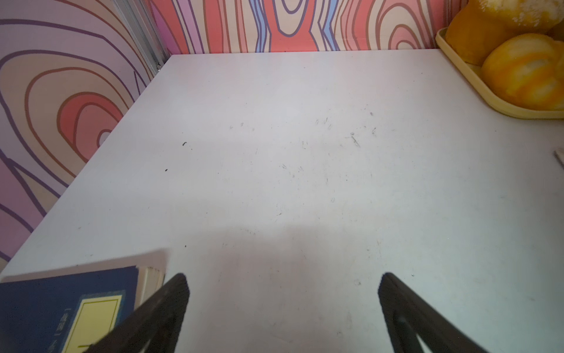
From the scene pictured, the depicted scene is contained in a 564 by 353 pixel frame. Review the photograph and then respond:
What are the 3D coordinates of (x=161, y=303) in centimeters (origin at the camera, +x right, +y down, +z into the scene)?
(-4.7, 4.6, 7.5)

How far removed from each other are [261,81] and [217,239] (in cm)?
23.6

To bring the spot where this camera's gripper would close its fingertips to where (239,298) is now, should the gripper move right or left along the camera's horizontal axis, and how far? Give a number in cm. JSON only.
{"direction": "left", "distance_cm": 3.1}

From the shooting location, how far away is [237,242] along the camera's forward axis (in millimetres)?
167

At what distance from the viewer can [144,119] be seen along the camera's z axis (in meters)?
0.266

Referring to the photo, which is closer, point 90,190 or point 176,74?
point 90,190

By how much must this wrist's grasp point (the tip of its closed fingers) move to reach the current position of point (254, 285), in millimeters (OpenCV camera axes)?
(-21, 28, 53)

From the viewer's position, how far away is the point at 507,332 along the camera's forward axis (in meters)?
0.125

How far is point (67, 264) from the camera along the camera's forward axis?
16.3cm

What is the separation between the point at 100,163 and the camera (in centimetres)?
22.5

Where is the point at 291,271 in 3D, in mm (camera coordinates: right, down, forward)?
(6, 70, 152)

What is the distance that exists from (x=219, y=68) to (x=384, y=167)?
304mm

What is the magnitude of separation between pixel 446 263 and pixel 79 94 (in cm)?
46.1

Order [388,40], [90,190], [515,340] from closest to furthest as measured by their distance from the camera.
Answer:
[515,340] < [90,190] < [388,40]

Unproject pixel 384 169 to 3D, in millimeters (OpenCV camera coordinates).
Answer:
(102, -4, 200)

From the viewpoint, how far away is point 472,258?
0.493 ft

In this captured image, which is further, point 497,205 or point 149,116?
point 149,116

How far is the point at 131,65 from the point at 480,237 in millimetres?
531

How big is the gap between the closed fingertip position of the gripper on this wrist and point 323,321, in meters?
0.064

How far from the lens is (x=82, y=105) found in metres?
0.279

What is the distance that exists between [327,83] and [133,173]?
275 millimetres

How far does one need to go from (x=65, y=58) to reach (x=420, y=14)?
21.23 inches

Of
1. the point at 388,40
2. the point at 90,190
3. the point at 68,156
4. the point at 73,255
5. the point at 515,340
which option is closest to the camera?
the point at 515,340

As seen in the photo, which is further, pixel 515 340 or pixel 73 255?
pixel 73 255

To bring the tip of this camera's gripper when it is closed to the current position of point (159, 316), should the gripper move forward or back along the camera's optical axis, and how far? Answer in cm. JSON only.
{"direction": "back", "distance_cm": 2.0}

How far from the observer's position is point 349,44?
378mm

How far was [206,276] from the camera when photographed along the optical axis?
15.3cm
